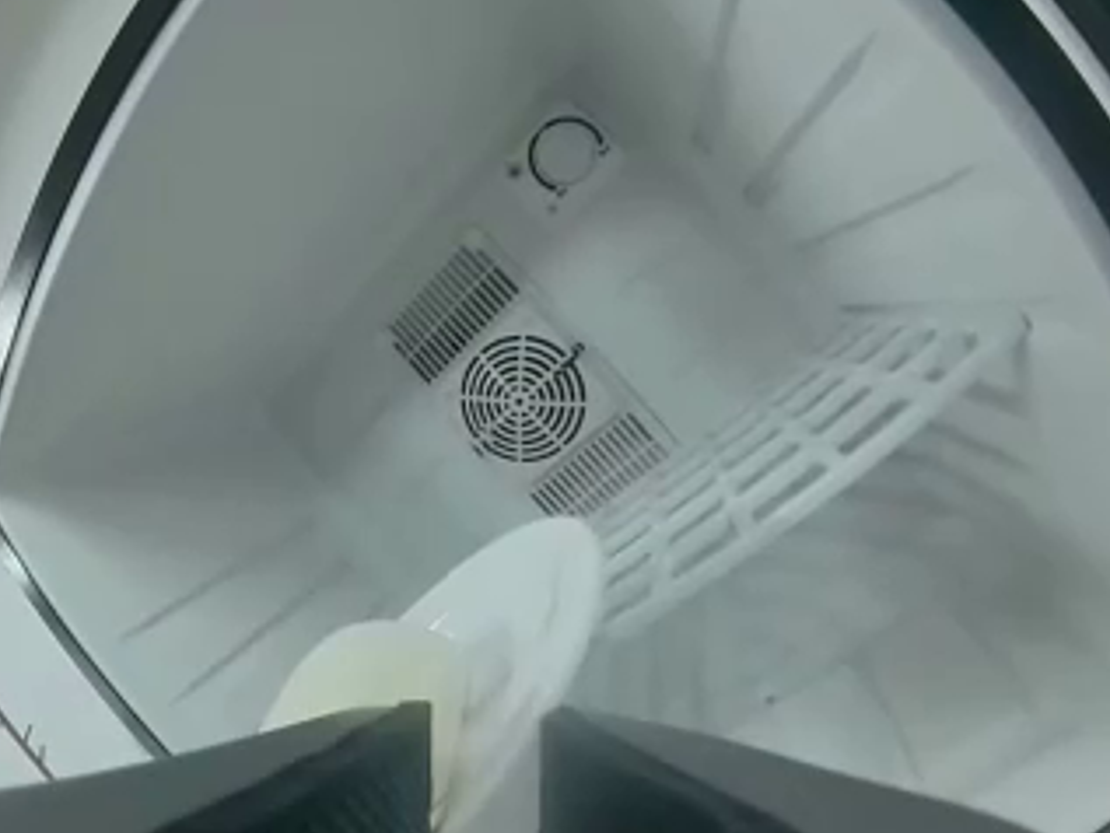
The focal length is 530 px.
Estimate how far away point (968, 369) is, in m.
0.122
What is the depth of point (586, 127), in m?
0.280
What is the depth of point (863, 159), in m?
0.135
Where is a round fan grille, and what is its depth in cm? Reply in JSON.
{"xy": [530, 390], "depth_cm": 32.4}
